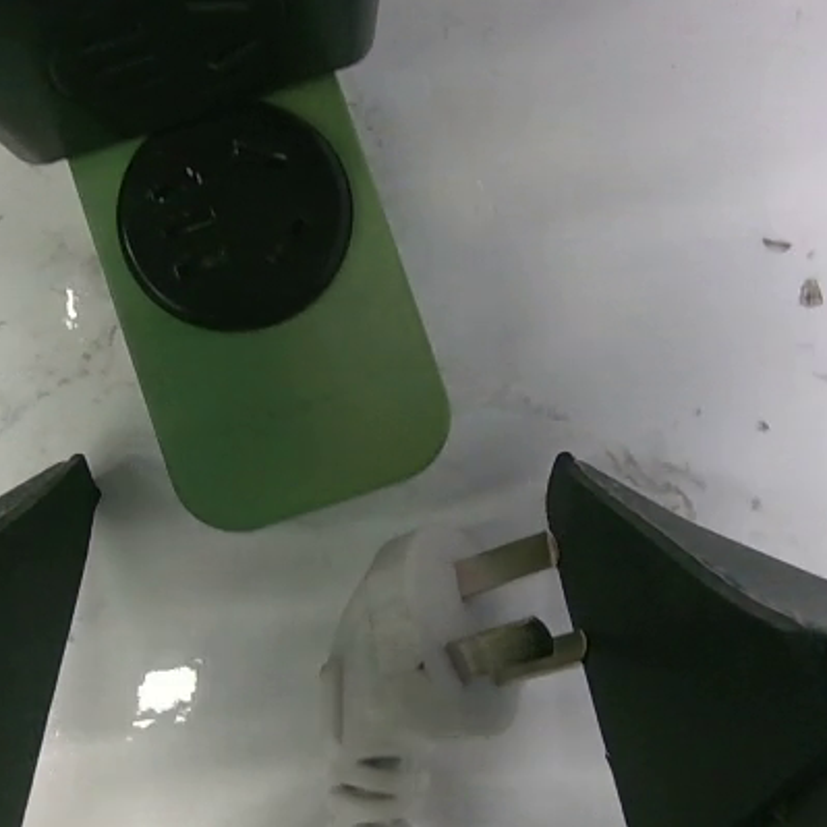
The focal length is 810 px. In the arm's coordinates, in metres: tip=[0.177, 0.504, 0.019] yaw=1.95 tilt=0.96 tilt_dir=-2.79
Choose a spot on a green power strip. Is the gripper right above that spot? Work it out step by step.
Green power strip: pixel (316, 411)
Going straight down, the gripper lands at: (317, 486)
Offset right in the picture ≈ 0.000 m
Offset up in the picture ≈ 0.013 m
Picture right, in the arm's axes = (cos(yaw), sin(yaw)) = (cos(1.95), sin(1.95)) = (-0.370, 0.929)
Picture up, in the arm's axes = (-sin(yaw), cos(yaw)) = (-0.929, -0.370)
Move = offset right × picture right + offset up × picture up = 0.000 × (-0.370, 0.929) + 0.013 × (-0.929, -0.370) = (-0.012, -0.005) m
Goal = tip + move = (0.177, 0.504) + (-0.012, -0.005) = (0.165, 0.499) m
Length of the move = √((-0.012)² + (-0.005)²) = 0.013 m
Lined up (within 0.02 m)? 0.013 < 0.02, so yes
